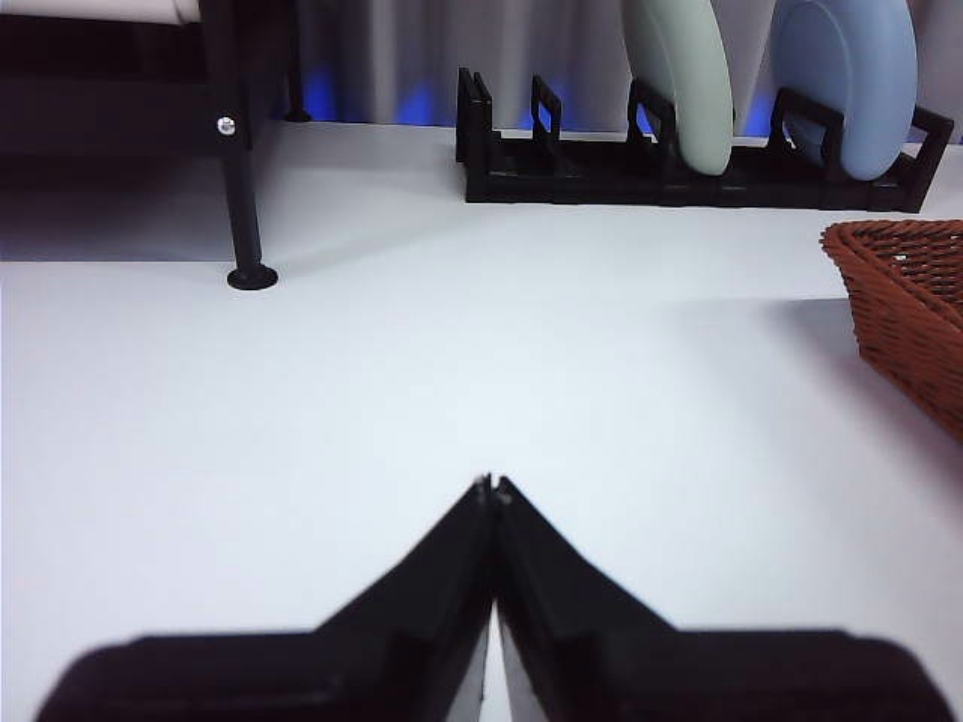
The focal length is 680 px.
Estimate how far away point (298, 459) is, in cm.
28.2
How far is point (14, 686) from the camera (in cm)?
19.7
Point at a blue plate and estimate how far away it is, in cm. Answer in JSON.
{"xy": [844, 53], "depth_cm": 51.2}
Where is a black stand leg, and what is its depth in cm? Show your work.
Position in the image: (252, 277)
Opposite edges: (223, 157), (255, 290)
Apparent span = √((255 - 223)² + (290 - 157)²) = 137 px
Physical span ≈ 7.6 cm
Depth = focal length · physical span / apparent span = 680 · 7.6 / 137 = 37.7 cm
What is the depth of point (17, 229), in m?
0.44
